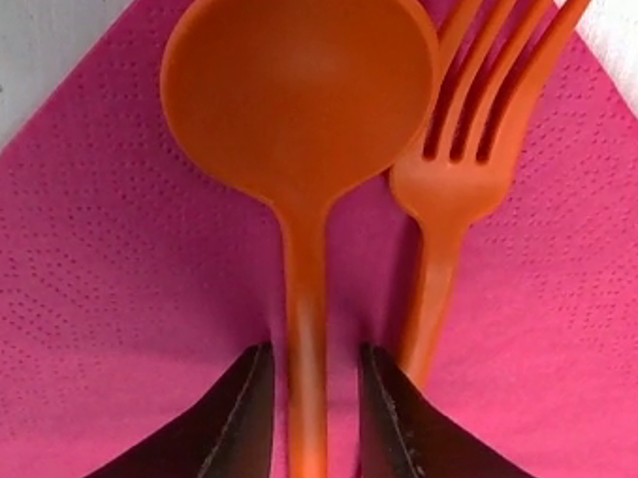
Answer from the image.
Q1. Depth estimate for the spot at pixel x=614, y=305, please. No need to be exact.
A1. I'd estimate 0.15m.

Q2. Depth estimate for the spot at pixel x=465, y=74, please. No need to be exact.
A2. I'd estimate 0.12m.

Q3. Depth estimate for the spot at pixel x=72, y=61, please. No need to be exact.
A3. I'd estimate 0.12m.

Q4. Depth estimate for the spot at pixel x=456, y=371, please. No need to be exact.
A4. I'd estimate 0.16m.

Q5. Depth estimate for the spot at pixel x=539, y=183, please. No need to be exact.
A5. I'd estimate 0.14m.

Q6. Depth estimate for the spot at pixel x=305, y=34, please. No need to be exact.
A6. I'd estimate 0.10m.

